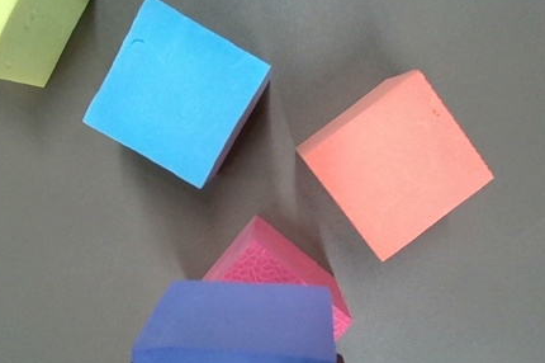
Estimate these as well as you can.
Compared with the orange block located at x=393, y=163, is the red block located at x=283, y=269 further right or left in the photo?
Left.
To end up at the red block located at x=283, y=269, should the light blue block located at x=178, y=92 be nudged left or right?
Right.
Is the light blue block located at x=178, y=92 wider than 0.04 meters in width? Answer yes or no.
Yes.
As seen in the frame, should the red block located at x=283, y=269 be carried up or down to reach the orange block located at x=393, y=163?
Up.
